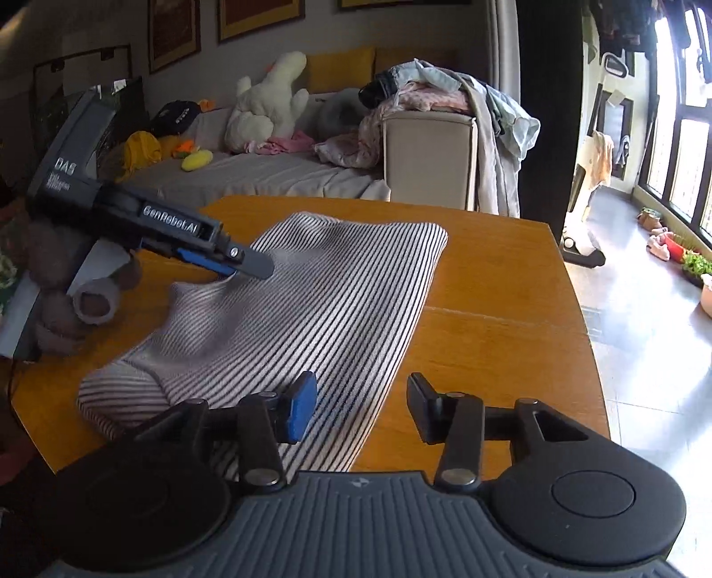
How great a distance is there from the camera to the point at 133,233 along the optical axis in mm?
175

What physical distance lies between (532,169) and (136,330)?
1.327m

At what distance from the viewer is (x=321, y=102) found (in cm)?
134.9

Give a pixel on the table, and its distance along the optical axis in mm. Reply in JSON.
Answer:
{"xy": [499, 320], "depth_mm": 263}

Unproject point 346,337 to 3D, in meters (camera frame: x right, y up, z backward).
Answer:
(-0.007, -0.020, -0.185)

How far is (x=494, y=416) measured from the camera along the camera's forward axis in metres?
0.085

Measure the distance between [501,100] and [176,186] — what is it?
1.317 meters

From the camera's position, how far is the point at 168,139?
68.10 inches

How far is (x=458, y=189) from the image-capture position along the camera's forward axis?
0.810 metres

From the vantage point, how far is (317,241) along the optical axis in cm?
32.0

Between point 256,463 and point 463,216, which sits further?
point 463,216

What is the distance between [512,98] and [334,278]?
1.136 metres

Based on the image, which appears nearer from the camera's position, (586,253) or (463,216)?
(463,216)

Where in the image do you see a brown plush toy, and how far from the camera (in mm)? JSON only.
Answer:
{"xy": [76, 303], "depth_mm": 157}

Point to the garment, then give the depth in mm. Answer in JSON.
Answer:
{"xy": [312, 303], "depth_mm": 225}

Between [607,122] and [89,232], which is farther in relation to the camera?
[607,122]

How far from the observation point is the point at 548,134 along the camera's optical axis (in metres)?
1.004

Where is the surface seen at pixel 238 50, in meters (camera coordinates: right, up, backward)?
(-0.777, 1.615, -1.582)

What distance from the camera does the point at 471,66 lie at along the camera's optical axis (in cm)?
121.7

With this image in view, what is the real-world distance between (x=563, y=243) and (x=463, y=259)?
1408 mm
